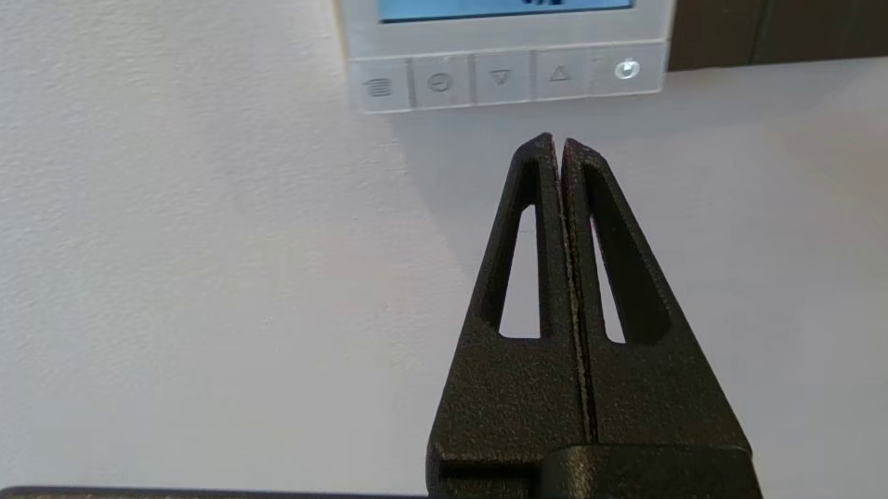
How broad is the buttons? I need it in inches. Digits only. 0.6
What's the distance to the buttons from the camera position? I need it in inches. Digits only. 6.1
